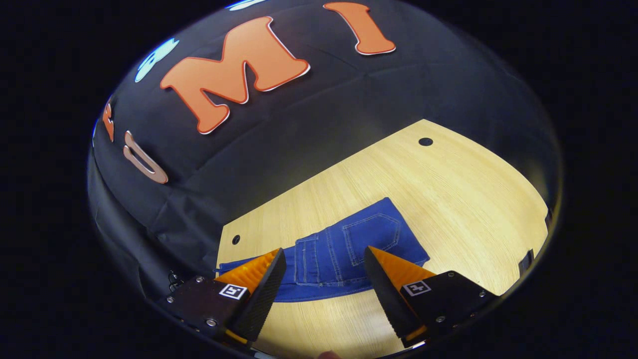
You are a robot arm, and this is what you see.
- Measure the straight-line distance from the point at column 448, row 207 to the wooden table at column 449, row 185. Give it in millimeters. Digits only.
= 72
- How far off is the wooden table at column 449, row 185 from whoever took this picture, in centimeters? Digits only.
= 30
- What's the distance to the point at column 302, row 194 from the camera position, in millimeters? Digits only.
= 563
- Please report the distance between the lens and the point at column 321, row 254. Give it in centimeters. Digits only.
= 31
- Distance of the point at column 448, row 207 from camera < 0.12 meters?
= no
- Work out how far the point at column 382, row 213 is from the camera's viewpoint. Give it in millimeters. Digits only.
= 325
